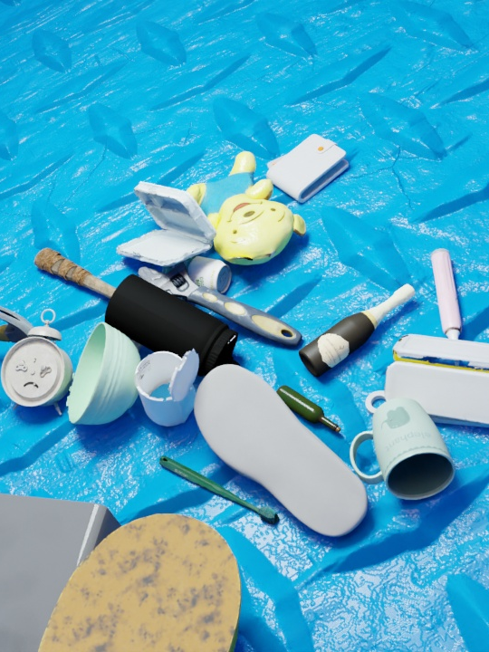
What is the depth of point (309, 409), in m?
1.09
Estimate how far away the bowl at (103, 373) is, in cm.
118.6
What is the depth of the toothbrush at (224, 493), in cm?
108.0
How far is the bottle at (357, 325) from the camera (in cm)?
115.0
